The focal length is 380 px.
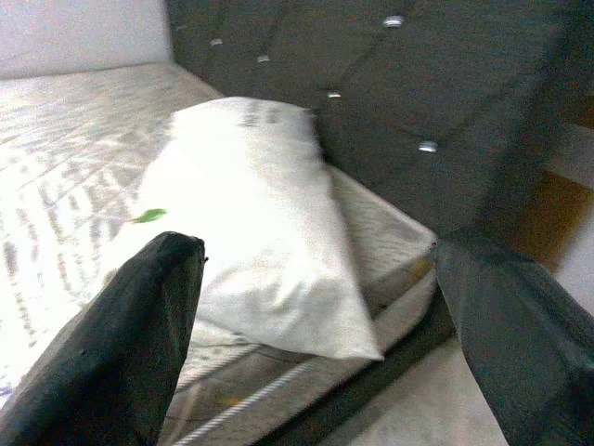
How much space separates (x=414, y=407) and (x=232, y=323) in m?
0.61

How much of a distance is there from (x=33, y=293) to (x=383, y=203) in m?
0.64

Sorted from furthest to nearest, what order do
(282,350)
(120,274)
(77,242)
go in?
(77,242)
(282,350)
(120,274)

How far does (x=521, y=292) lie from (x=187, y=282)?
0.230ft

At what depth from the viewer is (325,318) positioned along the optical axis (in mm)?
498

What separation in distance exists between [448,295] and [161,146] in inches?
26.27

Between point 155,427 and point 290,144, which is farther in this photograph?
point 290,144

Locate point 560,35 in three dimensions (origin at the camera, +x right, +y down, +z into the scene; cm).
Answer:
(34.7, -24.3, 49.9)

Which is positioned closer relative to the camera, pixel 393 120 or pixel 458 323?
pixel 458 323

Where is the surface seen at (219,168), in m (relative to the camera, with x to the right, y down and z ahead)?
(-0.116, -0.078, 0.575)

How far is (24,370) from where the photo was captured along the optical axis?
1.530 feet

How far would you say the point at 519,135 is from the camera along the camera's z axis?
584mm

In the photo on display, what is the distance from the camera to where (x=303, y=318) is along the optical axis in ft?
1.62

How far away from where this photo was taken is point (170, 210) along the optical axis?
517mm

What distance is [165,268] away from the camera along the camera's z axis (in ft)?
0.25

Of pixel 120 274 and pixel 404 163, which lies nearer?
pixel 120 274

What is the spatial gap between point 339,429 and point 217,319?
516mm

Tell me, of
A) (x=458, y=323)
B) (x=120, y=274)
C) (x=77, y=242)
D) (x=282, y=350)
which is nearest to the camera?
(x=120, y=274)

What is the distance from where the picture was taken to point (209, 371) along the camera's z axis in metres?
0.48

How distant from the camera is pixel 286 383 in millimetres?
558

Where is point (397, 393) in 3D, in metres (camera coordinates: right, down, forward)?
(0.243, 0.413, 0.907)

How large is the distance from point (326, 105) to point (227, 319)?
1.860 feet

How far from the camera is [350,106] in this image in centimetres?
81.0
